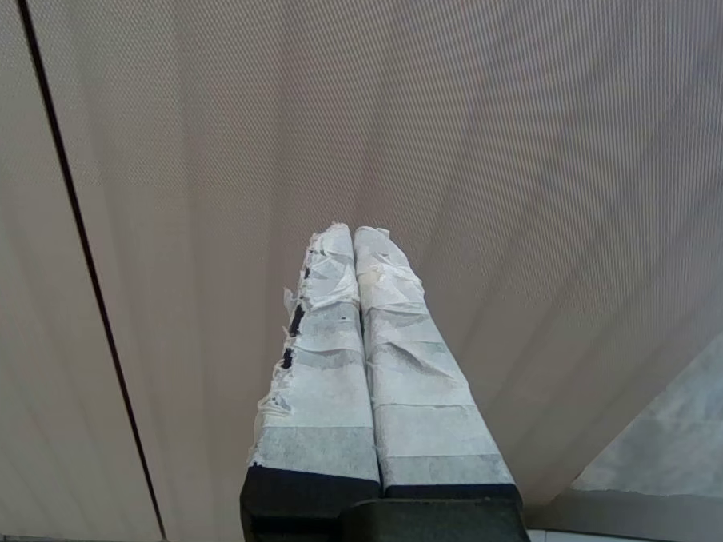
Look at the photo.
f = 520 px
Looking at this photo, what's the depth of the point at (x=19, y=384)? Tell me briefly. 37.6 cm.
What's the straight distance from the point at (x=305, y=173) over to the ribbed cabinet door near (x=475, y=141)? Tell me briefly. Close to 8.3 cm.
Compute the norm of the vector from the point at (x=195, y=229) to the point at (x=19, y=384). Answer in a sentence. They're about 22.8 cm apart.
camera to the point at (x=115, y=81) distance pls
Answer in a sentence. It's roughly 22.2 cm from the lens.
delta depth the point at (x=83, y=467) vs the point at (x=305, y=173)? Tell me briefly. 21.2 cm more distance.
